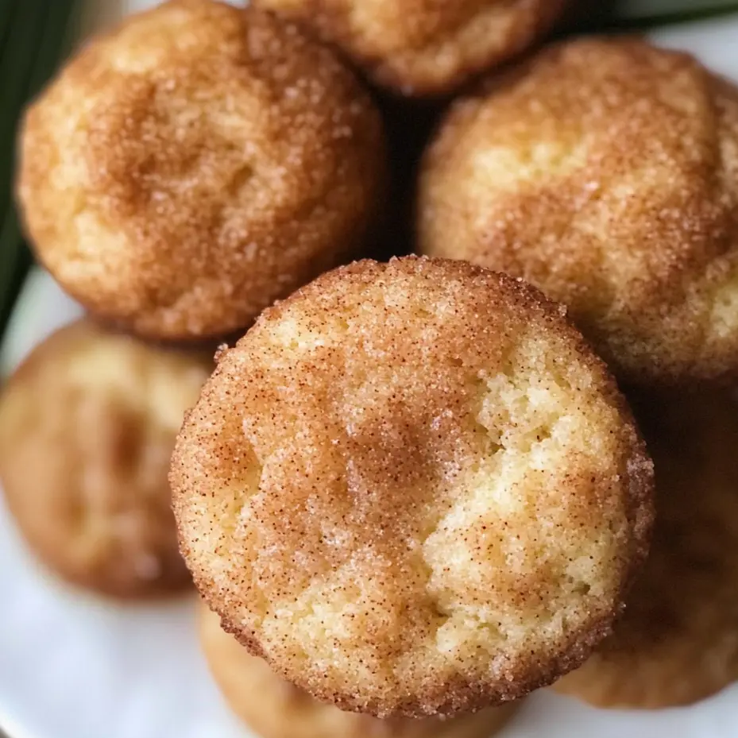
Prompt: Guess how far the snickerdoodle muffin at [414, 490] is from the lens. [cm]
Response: 20.3 cm from the camera.

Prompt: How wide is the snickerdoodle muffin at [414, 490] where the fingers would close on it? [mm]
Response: Probably around 69 mm.

